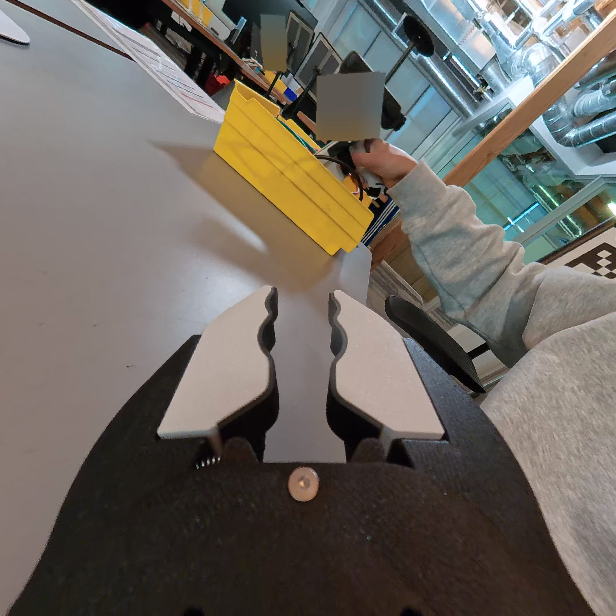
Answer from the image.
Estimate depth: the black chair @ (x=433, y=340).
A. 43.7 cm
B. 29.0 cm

A.

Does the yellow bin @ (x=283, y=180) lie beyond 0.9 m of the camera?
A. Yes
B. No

B.

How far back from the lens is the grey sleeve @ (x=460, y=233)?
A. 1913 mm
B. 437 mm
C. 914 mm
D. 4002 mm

B.

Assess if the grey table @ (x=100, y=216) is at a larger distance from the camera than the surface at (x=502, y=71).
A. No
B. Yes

A.

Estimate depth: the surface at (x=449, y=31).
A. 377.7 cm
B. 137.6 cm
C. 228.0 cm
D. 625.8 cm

A.

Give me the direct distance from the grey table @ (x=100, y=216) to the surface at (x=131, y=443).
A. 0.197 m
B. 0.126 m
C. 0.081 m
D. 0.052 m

A.

